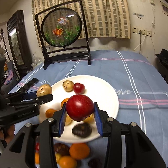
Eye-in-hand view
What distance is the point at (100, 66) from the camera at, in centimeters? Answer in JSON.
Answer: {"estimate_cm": 43.0}
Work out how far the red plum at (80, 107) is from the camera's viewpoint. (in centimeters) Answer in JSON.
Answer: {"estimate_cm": 9.2}
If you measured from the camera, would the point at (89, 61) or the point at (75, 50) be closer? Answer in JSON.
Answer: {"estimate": "point at (89, 61)"}
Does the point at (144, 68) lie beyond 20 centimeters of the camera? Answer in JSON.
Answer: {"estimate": true}
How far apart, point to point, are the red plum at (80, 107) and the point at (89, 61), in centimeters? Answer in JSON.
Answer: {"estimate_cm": 42.1}
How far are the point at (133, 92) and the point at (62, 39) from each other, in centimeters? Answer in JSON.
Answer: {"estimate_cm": 51.4}
